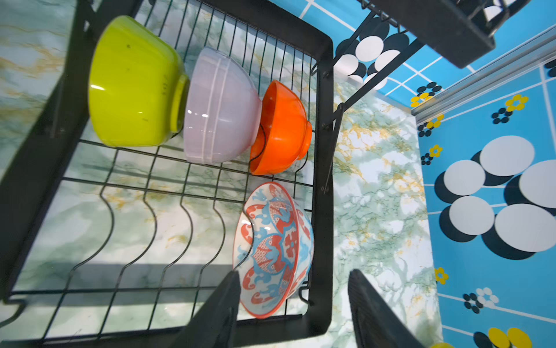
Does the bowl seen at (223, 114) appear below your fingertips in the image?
no
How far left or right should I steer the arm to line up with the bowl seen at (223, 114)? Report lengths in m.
0.061 m left
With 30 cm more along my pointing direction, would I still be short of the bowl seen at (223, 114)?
no
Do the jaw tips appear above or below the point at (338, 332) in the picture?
above
